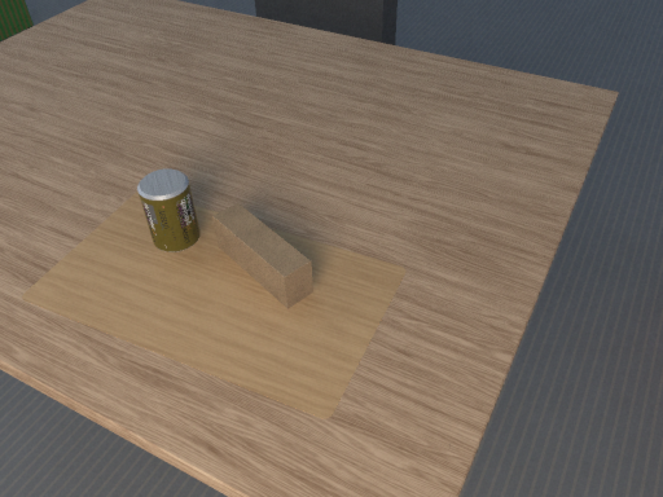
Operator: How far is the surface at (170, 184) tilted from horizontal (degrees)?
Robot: 0°
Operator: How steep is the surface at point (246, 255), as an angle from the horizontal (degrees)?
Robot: 89°
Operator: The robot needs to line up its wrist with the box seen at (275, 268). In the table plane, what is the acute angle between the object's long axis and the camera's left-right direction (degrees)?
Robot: 49°
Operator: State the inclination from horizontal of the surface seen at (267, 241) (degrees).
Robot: 0°
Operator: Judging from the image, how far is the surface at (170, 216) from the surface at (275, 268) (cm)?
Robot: 19 cm
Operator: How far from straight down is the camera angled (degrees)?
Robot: 47°
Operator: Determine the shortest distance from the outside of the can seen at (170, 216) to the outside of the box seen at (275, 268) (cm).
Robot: 4 cm
